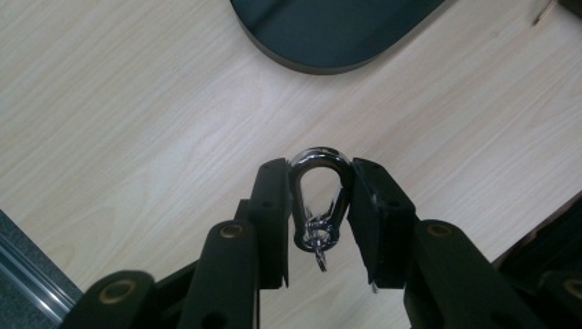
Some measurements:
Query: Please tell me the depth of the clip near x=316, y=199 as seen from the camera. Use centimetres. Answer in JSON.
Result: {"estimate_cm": 25.0}
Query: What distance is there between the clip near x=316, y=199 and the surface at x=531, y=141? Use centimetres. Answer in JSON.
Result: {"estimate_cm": 18.7}
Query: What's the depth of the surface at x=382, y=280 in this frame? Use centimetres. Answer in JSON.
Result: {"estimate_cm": 8.1}
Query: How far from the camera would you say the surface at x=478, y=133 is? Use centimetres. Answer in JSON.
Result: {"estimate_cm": 24.6}
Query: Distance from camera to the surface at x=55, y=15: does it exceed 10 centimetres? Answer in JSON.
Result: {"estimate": true}
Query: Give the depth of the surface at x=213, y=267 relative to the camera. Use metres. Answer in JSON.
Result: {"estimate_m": 0.059}
